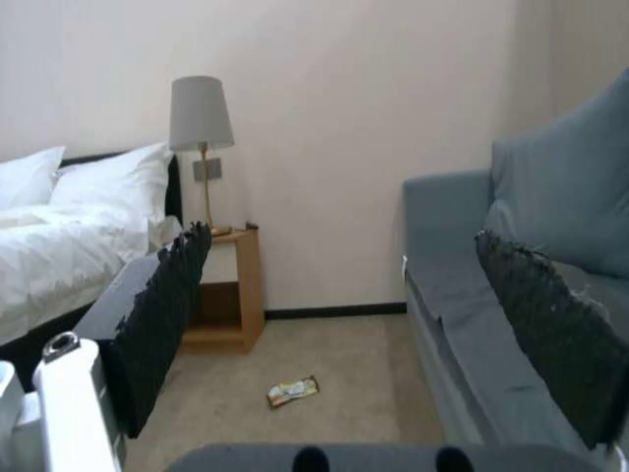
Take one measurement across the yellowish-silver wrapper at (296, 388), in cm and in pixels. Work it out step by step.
True size ≈ 20.4 cm
Endpoints: (266, 399), (317, 382)
Size in the image = √((317 - 266)² + (399 - 382)²) = 54 px
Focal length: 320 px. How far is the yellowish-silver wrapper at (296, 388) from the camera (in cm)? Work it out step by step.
Depth = focal length · true size / size in the image = 320 · 20.4 / 54 = 120.9 cm
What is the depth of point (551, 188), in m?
1.11
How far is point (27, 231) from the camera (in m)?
1.01
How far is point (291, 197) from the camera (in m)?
1.85
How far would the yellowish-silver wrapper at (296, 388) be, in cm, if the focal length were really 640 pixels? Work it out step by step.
Depth = focal length · true size / size in the image = 640 · 20.4 / 54 = 241.8 cm
